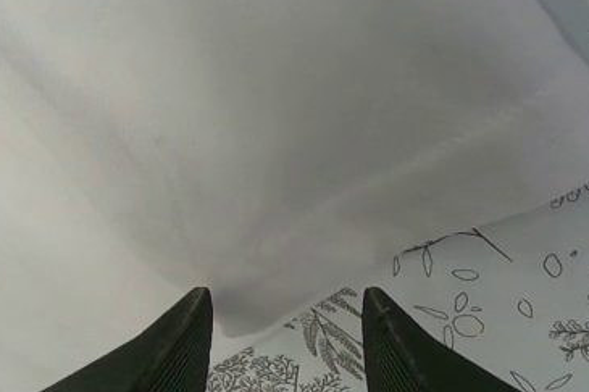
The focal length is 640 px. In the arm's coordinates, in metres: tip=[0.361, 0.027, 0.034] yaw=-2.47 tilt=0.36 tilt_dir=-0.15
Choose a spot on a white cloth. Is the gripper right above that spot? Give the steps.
White cloth: pixel (102, 68)
Spot straight below the gripper: (306, 249)
Offset right in the image ≈ -0.051 m
Offset up in the image ≈ 0.043 m
Image right, in the arm's axes = (cos(yaw), sin(yaw)) = (cos(-2.47), sin(-2.47)) = (-0.783, -0.622)
Image up, in the arm's axes = (-sin(yaw), cos(yaw)) = (0.622, -0.783)
Move = offset right × image right + offset up × image up = -0.051 × (-0.783, -0.622) + 0.043 × (0.622, -0.783) = (0.067, -0.002) m
New position = tip + move = (0.361, 0.027) + (0.067, -0.002) = (0.428, 0.025) m
Length of the move = √(0.067² + (-0.002)²) = 0.067 m
Lined up (within 0.02 m)? 0.067 ≥ 0.02, so no
